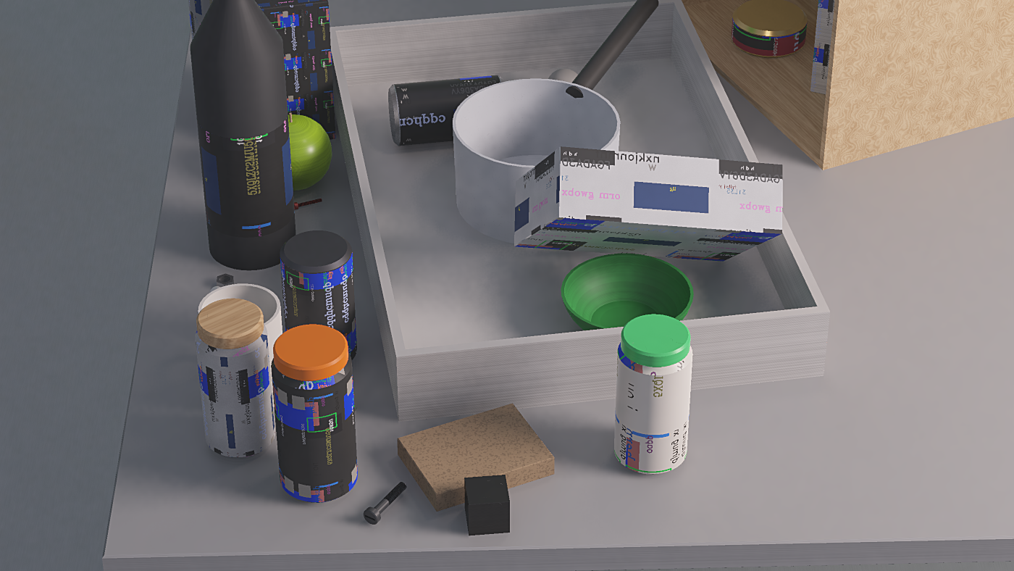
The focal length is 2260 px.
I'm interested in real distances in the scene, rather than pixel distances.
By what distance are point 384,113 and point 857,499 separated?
773 millimetres

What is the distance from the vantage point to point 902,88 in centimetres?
238.2

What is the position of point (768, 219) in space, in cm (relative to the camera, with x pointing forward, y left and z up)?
(209.9, -24.3, 6.2)

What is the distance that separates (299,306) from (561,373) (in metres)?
0.248

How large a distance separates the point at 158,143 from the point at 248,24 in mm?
1862

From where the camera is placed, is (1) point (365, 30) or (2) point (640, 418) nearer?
(2) point (640, 418)

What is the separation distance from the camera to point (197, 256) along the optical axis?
7.441 feet

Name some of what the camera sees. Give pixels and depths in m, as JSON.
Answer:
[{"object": "box", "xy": [647, 204], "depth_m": 2.072}, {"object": "can", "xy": [429, 108], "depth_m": 2.389}]

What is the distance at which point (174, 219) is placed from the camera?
232.1cm

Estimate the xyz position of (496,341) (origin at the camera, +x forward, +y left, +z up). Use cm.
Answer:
(203.1, 0.9, -5.0)

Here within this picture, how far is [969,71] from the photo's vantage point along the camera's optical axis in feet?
7.914

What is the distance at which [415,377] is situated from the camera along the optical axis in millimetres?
2031

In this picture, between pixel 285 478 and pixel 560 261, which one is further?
pixel 560 261

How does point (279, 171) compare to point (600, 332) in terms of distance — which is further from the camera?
point (279, 171)

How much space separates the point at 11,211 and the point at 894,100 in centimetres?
185.3

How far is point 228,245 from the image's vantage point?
223.6 cm

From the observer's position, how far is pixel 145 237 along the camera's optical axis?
370.5cm

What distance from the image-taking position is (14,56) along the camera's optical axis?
164.52 inches
